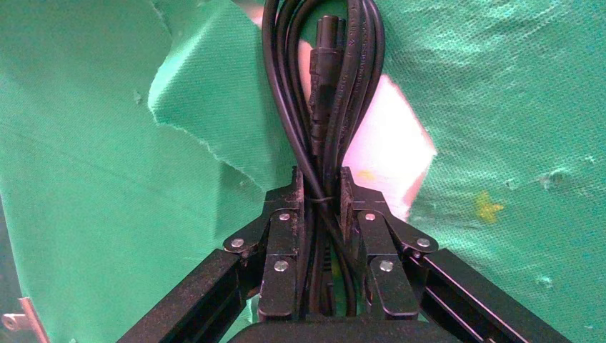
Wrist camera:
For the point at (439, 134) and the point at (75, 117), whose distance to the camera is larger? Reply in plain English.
Comparing how far the point at (439, 134) and the point at (75, 117) are from the camera, the farther is the point at (75, 117).
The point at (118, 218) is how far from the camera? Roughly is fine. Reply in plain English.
The point at (118, 218) is at a depth of 10 inches.
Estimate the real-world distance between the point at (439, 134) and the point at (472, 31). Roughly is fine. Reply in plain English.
The vector from the point at (439, 134) to the point at (472, 31) has a length of 2 inches.
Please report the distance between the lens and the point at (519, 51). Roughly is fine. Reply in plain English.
The camera sees the point at (519, 51) at a depth of 5 inches.
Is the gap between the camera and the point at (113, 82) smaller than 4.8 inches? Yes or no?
No.
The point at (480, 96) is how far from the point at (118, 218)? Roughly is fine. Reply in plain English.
The vector from the point at (118, 218) to the point at (480, 96) has a length of 11 inches.
